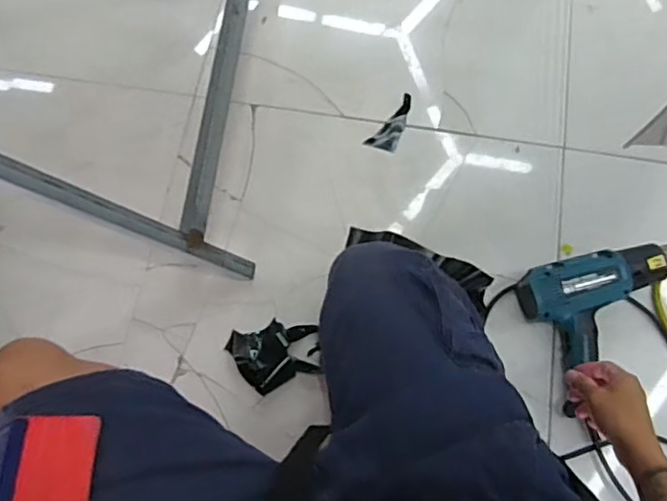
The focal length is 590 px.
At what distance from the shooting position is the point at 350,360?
2.050 ft

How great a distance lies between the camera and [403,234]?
884 mm

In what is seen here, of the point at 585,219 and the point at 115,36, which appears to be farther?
the point at 115,36

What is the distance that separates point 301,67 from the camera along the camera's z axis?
987 millimetres

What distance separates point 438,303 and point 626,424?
215 millimetres

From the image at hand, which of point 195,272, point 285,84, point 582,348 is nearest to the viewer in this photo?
point 582,348

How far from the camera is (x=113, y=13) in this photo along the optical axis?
3.437ft

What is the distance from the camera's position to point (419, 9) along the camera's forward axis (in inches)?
39.62

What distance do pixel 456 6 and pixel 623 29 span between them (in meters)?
0.28

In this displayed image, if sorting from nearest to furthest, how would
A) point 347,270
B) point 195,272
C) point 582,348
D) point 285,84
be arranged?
point 347,270, point 582,348, point 195,272, point 285,84

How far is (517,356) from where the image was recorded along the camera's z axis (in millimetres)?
821

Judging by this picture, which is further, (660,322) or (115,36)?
(115,36)

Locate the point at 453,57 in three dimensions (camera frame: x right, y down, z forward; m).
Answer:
(0.205, -0.327, 0.982)

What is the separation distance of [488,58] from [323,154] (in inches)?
12.80

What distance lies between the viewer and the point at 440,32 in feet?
3.24

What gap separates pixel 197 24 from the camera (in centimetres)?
104.1

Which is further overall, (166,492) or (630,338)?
(630,338)

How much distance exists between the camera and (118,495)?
18.21 inches

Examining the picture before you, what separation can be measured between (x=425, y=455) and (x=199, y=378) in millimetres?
433

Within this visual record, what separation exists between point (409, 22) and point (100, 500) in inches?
33.39

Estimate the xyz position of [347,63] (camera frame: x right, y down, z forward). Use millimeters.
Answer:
(25, -314, 985)

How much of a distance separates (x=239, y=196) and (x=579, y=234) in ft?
1.72

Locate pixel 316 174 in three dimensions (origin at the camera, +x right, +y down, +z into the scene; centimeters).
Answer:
(-2.5, -12.0, 92.7)
